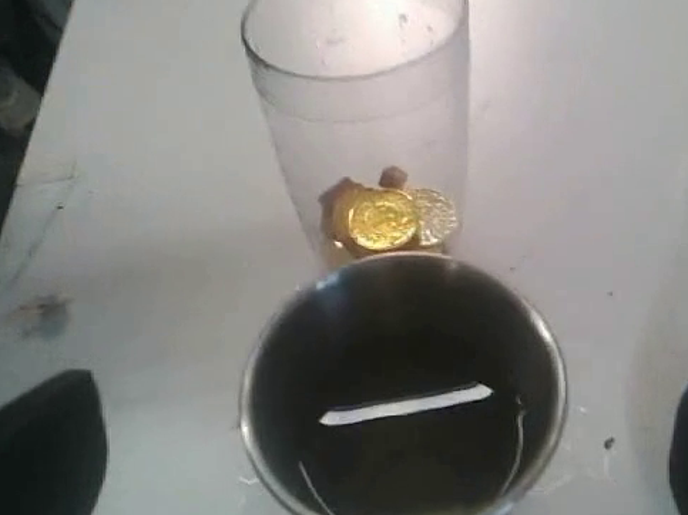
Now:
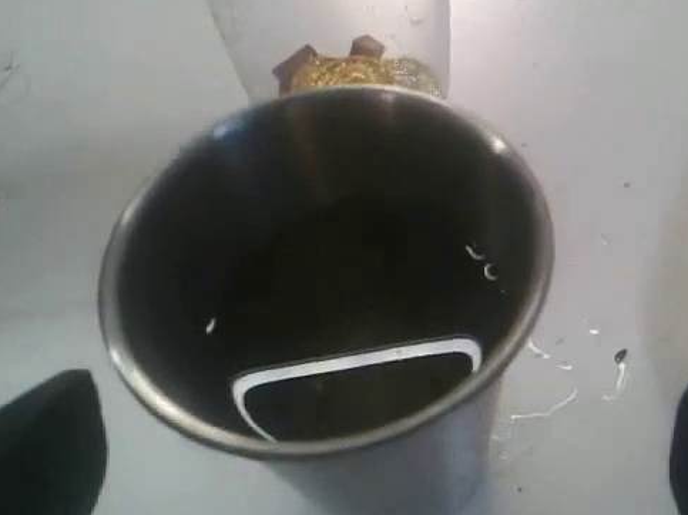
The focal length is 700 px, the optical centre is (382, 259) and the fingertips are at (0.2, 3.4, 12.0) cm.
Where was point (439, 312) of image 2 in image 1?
[471, 417]
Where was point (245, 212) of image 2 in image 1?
[332, 340]
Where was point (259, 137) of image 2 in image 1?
[348, 288]
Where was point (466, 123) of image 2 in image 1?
[511, 295]
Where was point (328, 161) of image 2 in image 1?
[395, 302]
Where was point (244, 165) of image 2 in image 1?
[335, 306]
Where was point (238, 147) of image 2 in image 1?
[333, 294]
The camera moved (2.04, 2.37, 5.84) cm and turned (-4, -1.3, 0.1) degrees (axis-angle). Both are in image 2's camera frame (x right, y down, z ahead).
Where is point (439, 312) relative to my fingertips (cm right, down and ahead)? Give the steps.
In image 1: (471, 417)
Lens distortion: small
Without the rotation = (471, 417) rotated by (4, 1.3, -0.1) degrees = (486, 367)
Parallax in y = 367 - 312 = 55 px
Pixels from centre = 367 - 259 = 108 px
Depth = (focal length · move down - pixels from centre · move ahead) / parallax = (700 · 2.37 - 108 · 5.84) / 55 = (1659 - 630.72) / 55 = 1028.28 / 55 = 18.7 cm
Right of the camera = (x - centre x) · depth / focal length = (439 - 382) · 18.7 / 700 = 1.5 cm
Down from the camera = (y - centre y) · depth / focal length = (312 - 259) · 18.7 / 700 = 1.4 cm
Offset = (right, down, depth) - fingertips = (1.5, 1.4, 18.7) - (0.2, 3.4, 12.0) = (1.3, -2.0, 6.7) cm
Between the fingers? no
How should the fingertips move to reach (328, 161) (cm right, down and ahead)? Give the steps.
In image 1: (395, 302)
Lens distortion: small
Without the rotation = (395, 302) rotated by (4, 1.3, -0.1) degrees = (411, 253)
Parallax in y = 253 - 161 = 92 px
Pixels from centre = 253 - 259 = -6 px
Depth = (focal length · move down - pixels from centre · move ahead) / parallax = (700 · 2.37 - (-6) · 5.84) / 92 = (1659 - (-35.04)) / 92 = 1694.04 / 92 = 18.4 cm
Right of the camera = (x - centre x) · depth / focal length = (328 - 382) · 18.4 / 700 = -1.4 cm
Down from the camera = (y - centre y) · depth / focal length = (161 - 259) · 18.4 / 700 = -2.6 cm
Offset = (right, down, depth) - fingertips = (-1.4, -2.6, 18.4) - (0.2, 3.4, 12.0) = (-1.6, -6.0, 6.4) cm
Between the fingers? no
